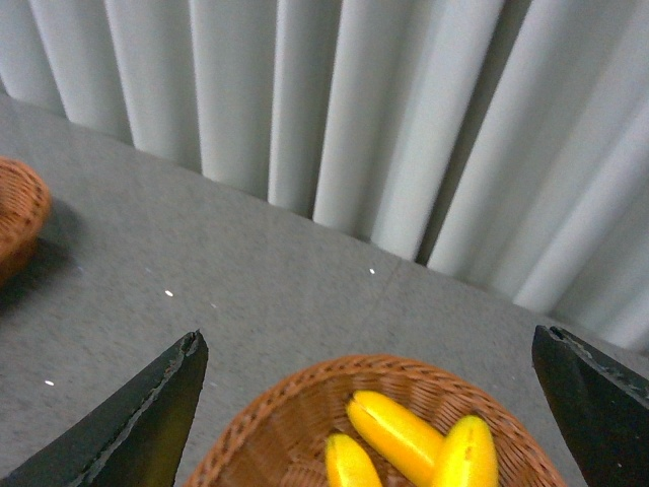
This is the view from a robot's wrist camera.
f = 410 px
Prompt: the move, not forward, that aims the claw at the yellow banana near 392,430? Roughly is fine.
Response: right by 4 cm / down by 20 cm

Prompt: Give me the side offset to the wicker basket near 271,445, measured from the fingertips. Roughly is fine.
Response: left by 5 cm

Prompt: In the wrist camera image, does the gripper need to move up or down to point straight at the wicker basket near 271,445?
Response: down

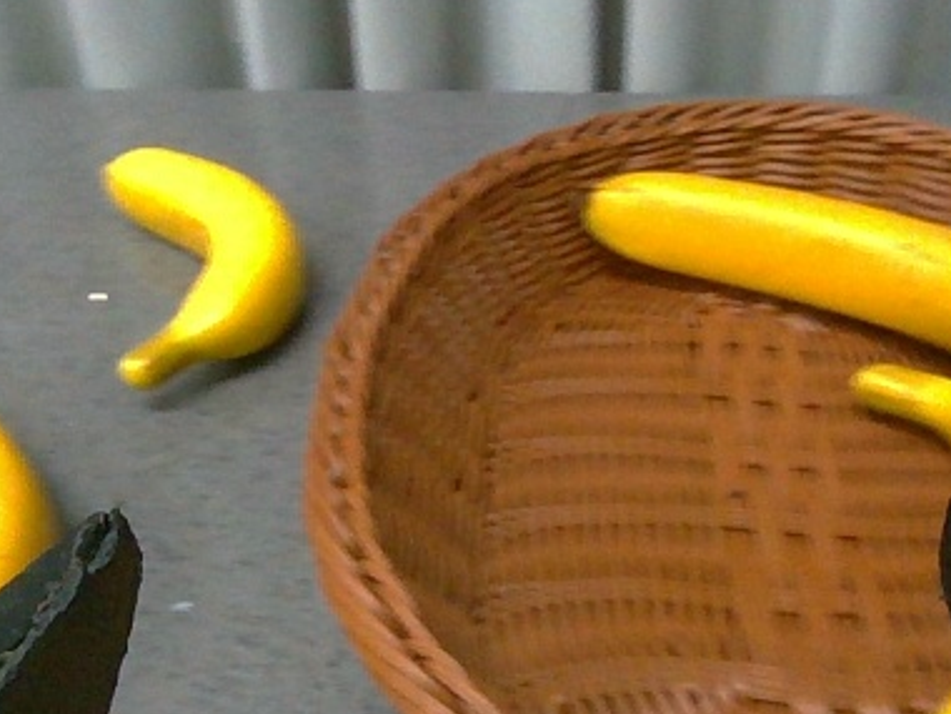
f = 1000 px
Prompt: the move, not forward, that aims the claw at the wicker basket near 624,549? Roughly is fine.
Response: right by 5 cm / down by 13 cm

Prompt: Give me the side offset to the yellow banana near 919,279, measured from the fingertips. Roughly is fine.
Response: right by 15 cm

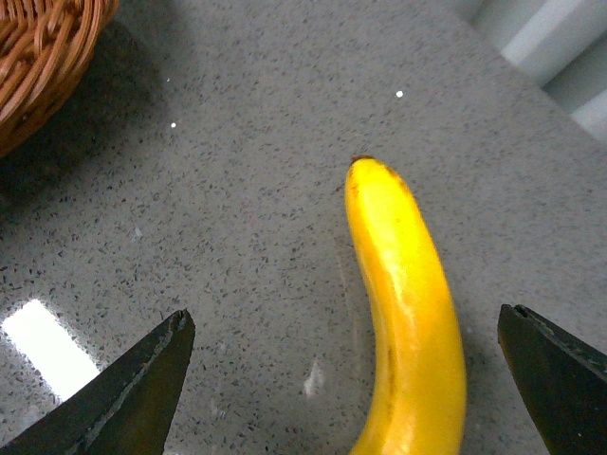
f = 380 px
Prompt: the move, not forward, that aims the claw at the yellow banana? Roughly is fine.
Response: right by 4 cm / down by 7 cm

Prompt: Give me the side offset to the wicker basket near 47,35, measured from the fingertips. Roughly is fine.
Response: left by 12 cm

